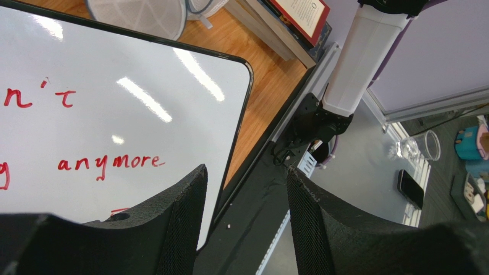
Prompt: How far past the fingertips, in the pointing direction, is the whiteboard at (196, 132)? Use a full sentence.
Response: The along-axis distance from the fingertips to the whiteboard at (196, 132) works out to 0.111 m.

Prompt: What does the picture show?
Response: Dark gripper fingers are in front of a whiteboard with red writing on a wooden surface, with a cluttered area beside it.

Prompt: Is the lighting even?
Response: The scene is well lit overall, but overhead lights leave bright streaks of glare on the glossy white surface.

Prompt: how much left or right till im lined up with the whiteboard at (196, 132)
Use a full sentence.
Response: The lateral offset of the whiteboard at (196, 132) from the gripper fingertips is 0.060 m to the left.

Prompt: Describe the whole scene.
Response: A whiteboard with red handwriting lies on a wooden surface at the left, with some books near the top. To the right is a cluttered lower area with a grey surface, a dark phone-like object, a clear container and other items. Two dark gripper fingers reach in from the bottom edge.

